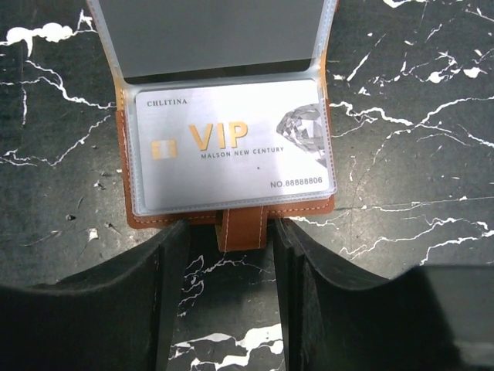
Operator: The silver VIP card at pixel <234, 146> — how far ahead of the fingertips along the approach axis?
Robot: 1.7 cm
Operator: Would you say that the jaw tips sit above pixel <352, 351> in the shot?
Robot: yes
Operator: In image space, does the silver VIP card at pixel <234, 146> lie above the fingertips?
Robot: yes
